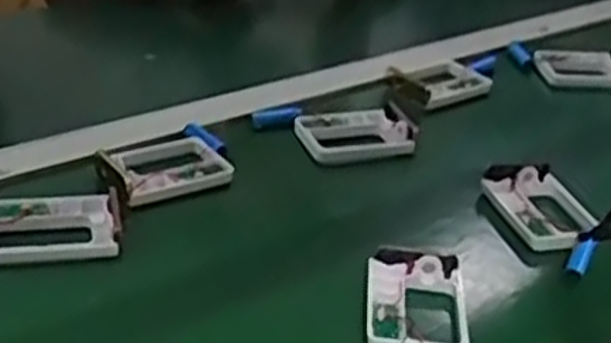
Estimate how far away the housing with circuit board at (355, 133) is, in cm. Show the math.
Endpoints: (300, 143), (415, 125)
Physical size ≈ 10.7 cm
Apparent size = sqrt((415 - 300)^2 + (143 - 125)^2) = 116 px
Focal length ≈ 930 px
Distance = focal length * physical size / apparent size = 930 * 10.7 / 116 = 85.8 cm
